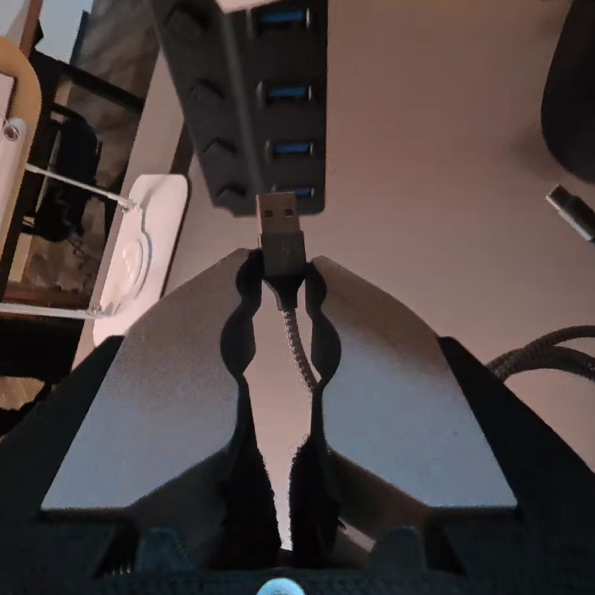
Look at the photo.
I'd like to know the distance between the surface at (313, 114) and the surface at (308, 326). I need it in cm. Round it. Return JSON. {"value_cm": 18}
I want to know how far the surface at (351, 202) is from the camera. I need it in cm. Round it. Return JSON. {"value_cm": 30}
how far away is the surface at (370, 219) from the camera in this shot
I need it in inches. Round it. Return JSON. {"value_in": 11}
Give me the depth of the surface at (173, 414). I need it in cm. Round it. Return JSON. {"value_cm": 8}
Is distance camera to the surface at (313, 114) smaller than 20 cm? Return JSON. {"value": true}
